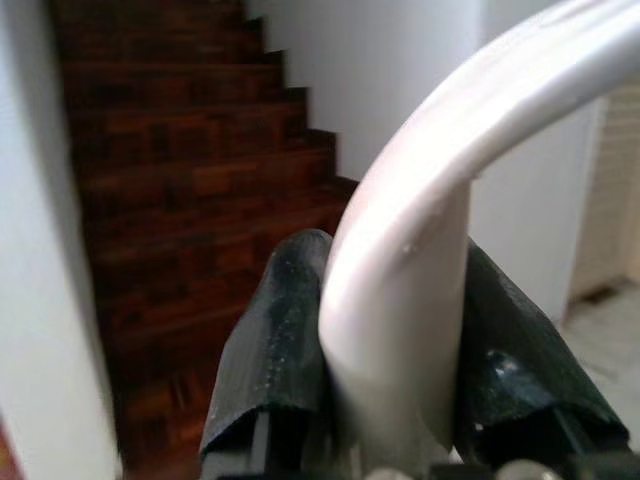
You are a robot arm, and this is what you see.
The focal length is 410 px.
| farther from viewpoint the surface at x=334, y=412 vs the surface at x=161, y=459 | The surface at x=161, y=459 |
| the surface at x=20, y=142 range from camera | 0.525 metres |
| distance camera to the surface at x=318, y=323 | 0.062 metres |
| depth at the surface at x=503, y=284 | 0.066 metres |
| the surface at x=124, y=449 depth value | 0.787 metres |
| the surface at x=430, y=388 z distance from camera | 0.058 metres |
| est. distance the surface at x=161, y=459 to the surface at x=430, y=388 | 0.891 metres |
